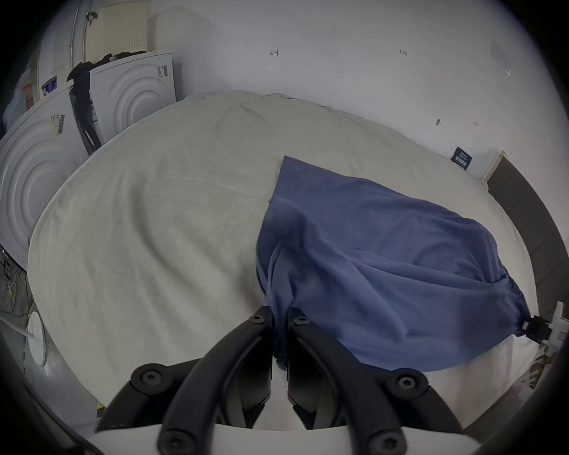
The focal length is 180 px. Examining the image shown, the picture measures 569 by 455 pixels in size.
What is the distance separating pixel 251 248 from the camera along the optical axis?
7.75 inches

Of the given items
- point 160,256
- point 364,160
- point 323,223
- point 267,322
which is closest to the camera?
point 267,322

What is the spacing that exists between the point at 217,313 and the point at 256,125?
0.450m

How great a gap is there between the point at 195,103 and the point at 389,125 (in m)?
1.004

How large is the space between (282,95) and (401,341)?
1.019 meters

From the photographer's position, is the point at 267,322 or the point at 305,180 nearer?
the point at 267,322

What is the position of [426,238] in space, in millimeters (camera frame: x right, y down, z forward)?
(235, 17, 231)

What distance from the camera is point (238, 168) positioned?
285mm

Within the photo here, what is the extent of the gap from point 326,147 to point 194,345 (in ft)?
1.418

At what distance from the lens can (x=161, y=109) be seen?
538 mm

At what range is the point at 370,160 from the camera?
38.1cm

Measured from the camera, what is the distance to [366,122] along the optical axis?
67.8 centimetres

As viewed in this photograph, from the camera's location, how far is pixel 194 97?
0.664 meters

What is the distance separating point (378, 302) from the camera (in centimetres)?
15.3

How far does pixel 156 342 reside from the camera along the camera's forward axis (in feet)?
0.384

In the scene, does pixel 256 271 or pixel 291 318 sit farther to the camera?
pixel 256 271

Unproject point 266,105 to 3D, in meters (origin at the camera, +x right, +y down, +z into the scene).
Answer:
(-0.071, -0.486, 0.590)

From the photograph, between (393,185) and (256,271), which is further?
(393,185)

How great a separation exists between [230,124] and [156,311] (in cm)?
45.8

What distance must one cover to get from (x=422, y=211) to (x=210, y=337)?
38.3cm

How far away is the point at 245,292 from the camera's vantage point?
0.542 ft

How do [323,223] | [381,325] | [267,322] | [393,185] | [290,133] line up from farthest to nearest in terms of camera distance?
[290,133] > [393,185] > [323,223] > [381,325] > [267,322]

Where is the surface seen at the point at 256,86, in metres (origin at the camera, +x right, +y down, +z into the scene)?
(-0.155, -0.806, 0.785)
